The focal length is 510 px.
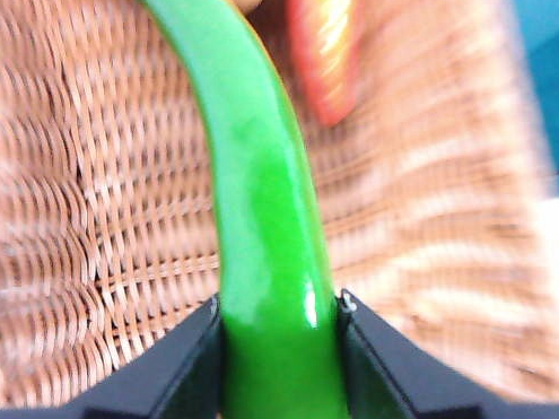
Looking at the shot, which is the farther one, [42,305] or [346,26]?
[346,26]

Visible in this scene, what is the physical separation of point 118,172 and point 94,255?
0.118 feet

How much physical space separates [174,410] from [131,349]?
131 millimetres

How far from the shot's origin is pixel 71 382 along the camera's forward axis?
18.4 cm

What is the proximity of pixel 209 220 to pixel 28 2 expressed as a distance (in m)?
0.113

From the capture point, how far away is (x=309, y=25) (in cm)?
20.7

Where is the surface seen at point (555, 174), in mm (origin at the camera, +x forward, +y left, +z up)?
(237, -127, 16)

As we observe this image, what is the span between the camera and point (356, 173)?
0.743 feet

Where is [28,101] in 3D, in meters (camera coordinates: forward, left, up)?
(0.195, 0.094, 0.041)

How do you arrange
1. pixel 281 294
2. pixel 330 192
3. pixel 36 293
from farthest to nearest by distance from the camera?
pixel 330 192, pixel 36 293, pixel 281 294

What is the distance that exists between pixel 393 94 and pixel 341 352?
0.418 feet

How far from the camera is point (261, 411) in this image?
0.343ft

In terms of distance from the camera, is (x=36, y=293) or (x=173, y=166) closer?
(x=36, y=293)

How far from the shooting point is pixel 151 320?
212 millimetres

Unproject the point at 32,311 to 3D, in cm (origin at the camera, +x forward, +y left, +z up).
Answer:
(17.6, 8.4, -3.5)

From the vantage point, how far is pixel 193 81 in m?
0.130

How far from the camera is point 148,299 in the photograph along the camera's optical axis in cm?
21.2

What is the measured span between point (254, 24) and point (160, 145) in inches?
2.72

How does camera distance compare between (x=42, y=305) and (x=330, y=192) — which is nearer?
(x=42, y=305)

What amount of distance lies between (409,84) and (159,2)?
107mm

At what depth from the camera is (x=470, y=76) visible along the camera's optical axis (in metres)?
0.183

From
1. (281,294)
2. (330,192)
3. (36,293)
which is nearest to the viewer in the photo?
(281,294)

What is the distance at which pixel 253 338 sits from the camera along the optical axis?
0.108m
